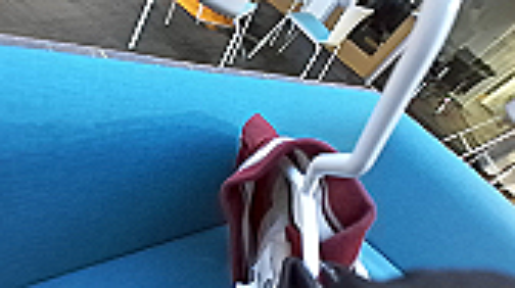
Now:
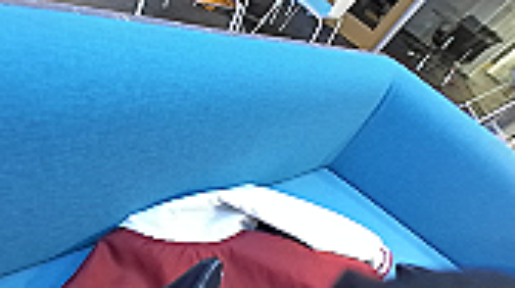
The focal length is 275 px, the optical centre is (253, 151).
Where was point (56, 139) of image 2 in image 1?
[17, 176]
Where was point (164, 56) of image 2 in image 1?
[139, 94]
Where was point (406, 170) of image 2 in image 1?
[392, 205]
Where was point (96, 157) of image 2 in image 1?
[62, 193]
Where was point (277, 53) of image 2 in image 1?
[261, 90]
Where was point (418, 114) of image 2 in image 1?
[405, 151]
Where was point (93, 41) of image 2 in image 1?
[64, 79]
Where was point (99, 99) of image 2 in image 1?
[67, 137]
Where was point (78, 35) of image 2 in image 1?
[48, 73]
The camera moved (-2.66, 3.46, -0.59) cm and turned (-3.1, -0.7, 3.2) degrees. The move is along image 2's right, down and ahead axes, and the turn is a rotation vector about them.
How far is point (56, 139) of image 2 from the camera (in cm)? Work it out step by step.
Match in image 1: (17, 176)
Lens distortion: small
Without the rotation = (17, 176) rotated by (3.1, 0.7, -3.2) degrees = (25, 174)
Shift in y = 174 - 139 = 35 px
Pixels from centre = 174 - 151 = 23 px
Depth = (focal length * move down - pixels from centre * move ahead) / shift = (275 * 3.46 - 23 * (-0.59)) / 35 = (951.5 - (-13.57)) / 35 = 965.07 / 35 = 27.6 cm
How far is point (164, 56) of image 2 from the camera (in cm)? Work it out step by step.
Match in image 1: (139, 94)
Lens distortion: small
Without the rotation = (139, 94) rotated by (3.1, 0.7, -3.2) degrees = (138, 85)
Shift in y = 85 - 56 = 29 px
Pixels from centre = 85 - 151 = -66 px
Depth = (focal length * move down - pixels from centre * move ahead) / shift = (275 * 3.46 - (-66) * (-0.59)) / 29 = (951.5 - 38.94) / 29 = 912.56 / 29 = 31.5 cm
